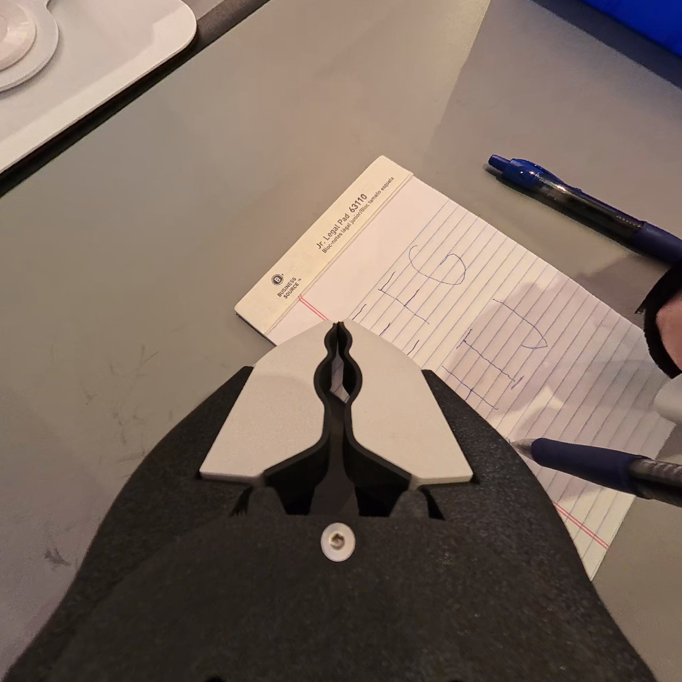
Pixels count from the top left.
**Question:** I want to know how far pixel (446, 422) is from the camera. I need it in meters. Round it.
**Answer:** 0.08 m

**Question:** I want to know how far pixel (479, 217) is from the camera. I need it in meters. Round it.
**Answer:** 0.17 m

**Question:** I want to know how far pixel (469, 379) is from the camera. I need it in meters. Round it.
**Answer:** 0.14 m

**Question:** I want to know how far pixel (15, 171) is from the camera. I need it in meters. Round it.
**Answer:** 0.17 m

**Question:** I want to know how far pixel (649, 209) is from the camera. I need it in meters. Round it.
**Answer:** 0.17 m

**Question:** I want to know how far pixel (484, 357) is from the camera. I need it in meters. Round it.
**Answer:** 0.15 m

